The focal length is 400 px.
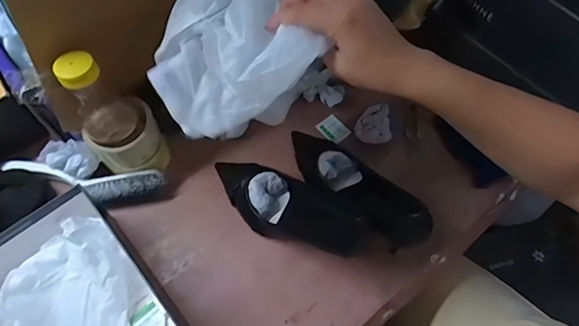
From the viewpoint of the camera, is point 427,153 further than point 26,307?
Yes

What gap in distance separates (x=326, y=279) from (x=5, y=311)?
0.347m

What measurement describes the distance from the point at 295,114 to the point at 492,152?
31.4 centimetres

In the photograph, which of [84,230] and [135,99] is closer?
[84,230]

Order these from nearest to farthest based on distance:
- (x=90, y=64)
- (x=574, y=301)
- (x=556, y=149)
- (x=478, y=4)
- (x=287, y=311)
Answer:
(x=556, y=149) → (x=90, y=64) → (x=287, y=311) → (x=478, y=4) → (x=574, y=301)

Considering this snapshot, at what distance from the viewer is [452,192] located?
1.784ft

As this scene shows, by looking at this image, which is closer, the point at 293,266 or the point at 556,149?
the point at 556,149

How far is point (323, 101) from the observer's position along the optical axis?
61.9cm

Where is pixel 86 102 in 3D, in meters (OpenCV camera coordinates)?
(-0.226, -0.068, 0.457)

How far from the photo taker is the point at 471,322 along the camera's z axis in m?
0.493

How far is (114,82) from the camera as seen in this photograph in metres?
0.480

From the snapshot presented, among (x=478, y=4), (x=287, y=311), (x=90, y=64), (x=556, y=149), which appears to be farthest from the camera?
(x=478, y=4)

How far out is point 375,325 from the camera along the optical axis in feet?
1.726

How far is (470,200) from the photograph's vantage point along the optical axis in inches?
20.97

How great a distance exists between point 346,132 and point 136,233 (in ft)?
1.060

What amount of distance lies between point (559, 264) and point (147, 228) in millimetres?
1067

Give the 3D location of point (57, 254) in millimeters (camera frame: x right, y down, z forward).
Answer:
(-251, 99, 452)

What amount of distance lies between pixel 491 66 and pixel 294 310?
0.427m

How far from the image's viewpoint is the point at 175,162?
59.4cm

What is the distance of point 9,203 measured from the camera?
0.515 metres

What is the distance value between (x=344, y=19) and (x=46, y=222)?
43.2 cm

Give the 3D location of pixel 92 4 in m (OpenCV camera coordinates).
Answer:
(-0.213, -0.171, 0.438)

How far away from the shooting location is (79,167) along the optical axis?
0.528 m
